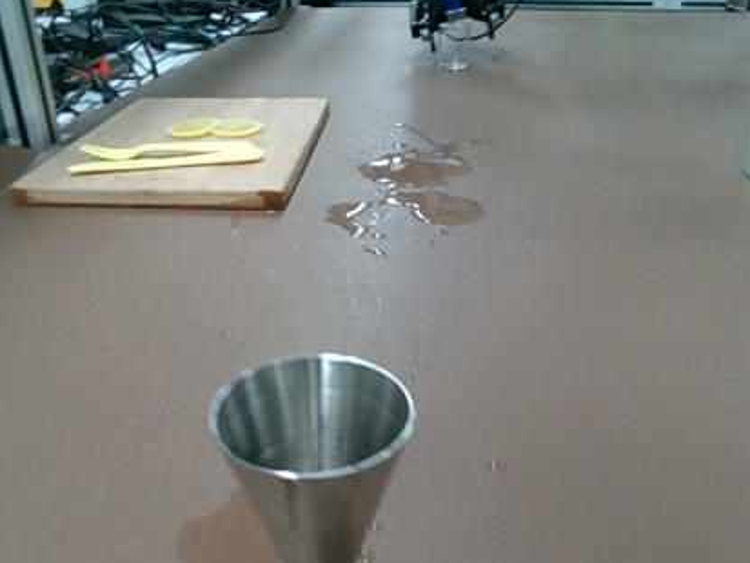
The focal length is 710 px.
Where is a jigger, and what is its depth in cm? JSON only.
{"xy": [311, 427], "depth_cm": 18.4}
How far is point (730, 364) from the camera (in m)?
0.383
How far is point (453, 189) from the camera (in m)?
0.622
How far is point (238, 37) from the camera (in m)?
1.383
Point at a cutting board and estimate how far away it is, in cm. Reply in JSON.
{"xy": [264, 186], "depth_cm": 58.9}
